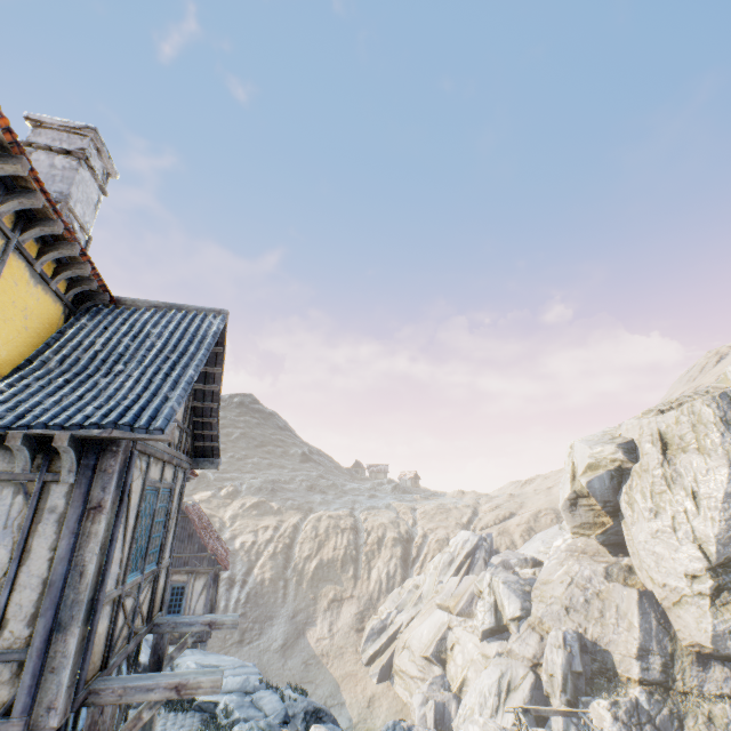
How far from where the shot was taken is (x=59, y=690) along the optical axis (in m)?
3.90

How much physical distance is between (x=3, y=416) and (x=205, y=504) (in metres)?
66.8

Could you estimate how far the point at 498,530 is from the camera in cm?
5062

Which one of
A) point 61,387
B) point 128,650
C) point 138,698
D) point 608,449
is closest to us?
point 138,698

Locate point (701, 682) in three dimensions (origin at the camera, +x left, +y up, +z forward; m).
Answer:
(-18.10, -17.06, 19.67)

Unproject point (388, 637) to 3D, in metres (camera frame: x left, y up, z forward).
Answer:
(-2.24, -26.04, 34.94)

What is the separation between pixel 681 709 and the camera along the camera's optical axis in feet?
63.4

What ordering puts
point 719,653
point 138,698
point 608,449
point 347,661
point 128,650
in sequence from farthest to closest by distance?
point 347,661, point 608,449, point 719,653, point 128,650, point 138,698

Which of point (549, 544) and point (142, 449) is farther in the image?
point (549, 544)

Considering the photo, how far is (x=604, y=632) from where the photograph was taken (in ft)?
78.7

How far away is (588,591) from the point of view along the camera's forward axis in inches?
1050

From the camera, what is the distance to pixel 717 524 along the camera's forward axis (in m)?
20.2

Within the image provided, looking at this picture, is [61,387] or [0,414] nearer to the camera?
[0,414]

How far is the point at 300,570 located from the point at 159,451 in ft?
155

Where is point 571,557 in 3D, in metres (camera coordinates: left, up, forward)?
(-17.03, -15.90, 30.19)

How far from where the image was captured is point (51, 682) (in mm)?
3908

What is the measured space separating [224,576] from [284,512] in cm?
2071

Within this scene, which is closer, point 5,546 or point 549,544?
point 5,546

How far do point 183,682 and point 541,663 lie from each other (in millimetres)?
29367

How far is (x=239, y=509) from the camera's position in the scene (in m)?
62.3

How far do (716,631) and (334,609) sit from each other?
33.3 m

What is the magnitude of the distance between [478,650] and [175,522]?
30.7 m

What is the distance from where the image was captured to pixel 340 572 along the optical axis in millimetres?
46438
